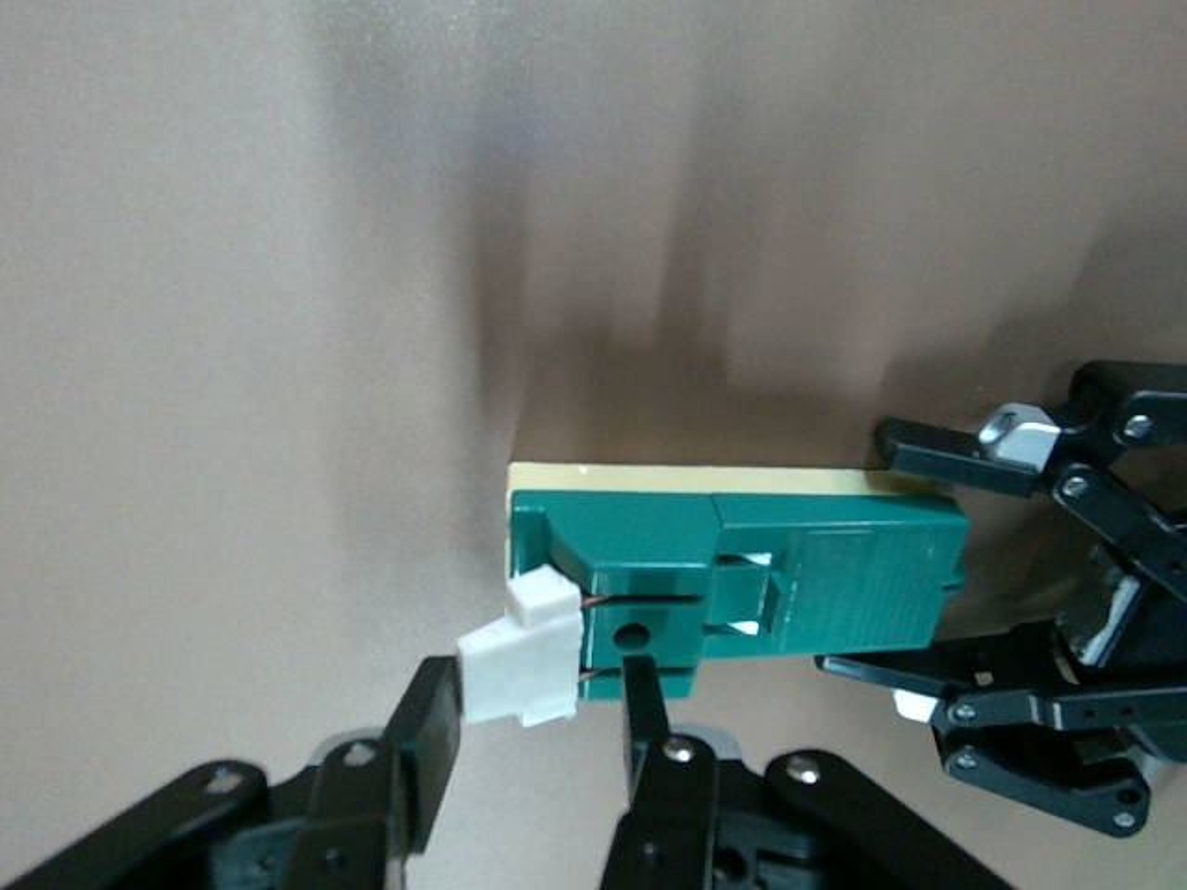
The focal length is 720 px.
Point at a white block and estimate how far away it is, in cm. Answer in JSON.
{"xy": [522, 659], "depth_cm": 15.3}
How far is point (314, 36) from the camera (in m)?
0.150
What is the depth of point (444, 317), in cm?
17.8
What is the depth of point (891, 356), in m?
0.193
